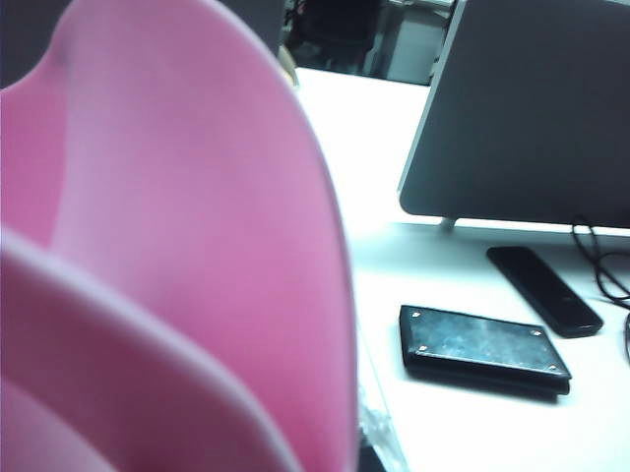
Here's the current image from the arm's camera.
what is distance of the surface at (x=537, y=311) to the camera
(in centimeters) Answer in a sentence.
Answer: The surface at (x=537, y=311) has a depth from the camera of 57.1 centimeters.
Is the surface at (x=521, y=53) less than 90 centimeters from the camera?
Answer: yes
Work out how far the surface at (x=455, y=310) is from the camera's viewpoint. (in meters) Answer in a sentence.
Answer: The estimated depth of the surface at (x=455, y=310) from the camera is 0.546 meters.
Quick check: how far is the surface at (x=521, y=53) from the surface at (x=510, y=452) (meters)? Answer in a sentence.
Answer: The surface at (x=521, y=53) and the surface at (x=510, y=452) sit about 0.443 meters from each other.
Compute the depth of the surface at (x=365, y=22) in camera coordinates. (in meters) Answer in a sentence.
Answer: The surface at (x=365, y=22) is at a depth of 2.949 meters.
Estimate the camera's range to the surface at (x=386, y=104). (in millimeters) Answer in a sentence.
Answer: In this image, the depth of the surface at (x=386, y=104) is roughly 1133 millimeters.
